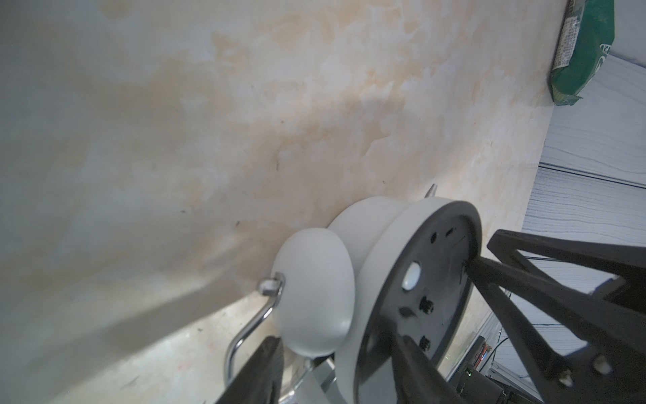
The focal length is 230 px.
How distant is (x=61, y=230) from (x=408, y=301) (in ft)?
0.383

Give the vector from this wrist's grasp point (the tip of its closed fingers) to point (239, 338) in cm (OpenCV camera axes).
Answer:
(-4.1, 0.4, 0.8)

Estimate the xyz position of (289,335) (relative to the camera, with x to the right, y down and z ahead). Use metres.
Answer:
(-0.015, 0.046, 0.089)

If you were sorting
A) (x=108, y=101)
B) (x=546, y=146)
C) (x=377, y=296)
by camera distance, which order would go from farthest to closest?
(x=546, y=146) > (x=377, y=296) > (x=108, y=101)

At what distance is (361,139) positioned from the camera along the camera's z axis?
12.5cm

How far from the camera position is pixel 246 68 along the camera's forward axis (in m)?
0.080

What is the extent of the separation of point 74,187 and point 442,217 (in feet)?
0.405

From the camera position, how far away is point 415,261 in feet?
0.303

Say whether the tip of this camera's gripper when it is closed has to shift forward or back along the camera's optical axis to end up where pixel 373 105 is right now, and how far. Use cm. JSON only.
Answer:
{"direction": "forward", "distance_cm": 2.9}

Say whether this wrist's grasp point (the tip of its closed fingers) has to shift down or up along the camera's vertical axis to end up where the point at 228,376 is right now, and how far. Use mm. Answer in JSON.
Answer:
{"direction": "down", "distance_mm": 23}

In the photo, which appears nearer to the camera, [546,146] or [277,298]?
[277,298]

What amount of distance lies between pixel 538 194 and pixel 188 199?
2.131ft

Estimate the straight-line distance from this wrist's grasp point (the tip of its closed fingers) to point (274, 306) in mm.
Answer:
26

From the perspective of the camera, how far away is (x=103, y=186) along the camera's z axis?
0.212 feet

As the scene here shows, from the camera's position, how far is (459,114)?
19.1cm

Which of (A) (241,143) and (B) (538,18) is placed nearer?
(A) (241,143)

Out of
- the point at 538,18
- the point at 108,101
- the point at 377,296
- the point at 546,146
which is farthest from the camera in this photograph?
the point at 546,146

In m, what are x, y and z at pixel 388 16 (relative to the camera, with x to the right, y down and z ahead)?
(0.030, -0.093, 0.115)

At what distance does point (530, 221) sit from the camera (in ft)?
1.688

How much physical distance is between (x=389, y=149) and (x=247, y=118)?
0.297 ft

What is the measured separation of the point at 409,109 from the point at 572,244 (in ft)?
0.372

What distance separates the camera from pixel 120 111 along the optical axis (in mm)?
63

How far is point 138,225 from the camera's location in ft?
0.236

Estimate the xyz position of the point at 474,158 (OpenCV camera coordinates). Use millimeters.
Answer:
(151, -51, 234)

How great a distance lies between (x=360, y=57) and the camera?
0.111 metres

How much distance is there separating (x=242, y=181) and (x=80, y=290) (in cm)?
5.6
